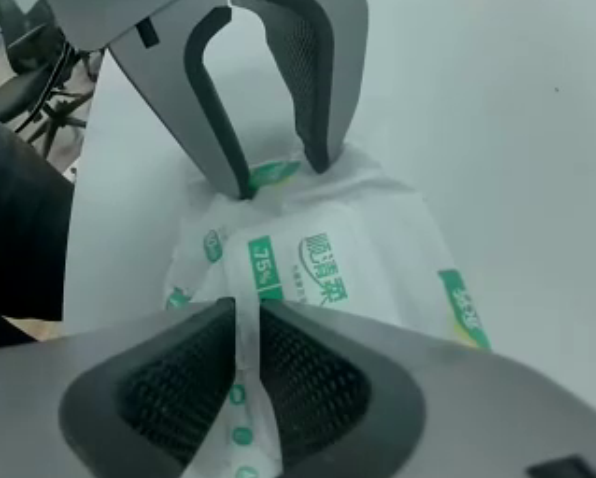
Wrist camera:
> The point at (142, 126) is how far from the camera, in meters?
0.206
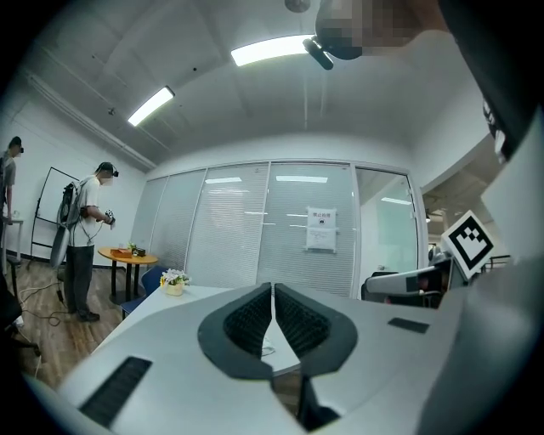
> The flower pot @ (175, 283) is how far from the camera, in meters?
0.806
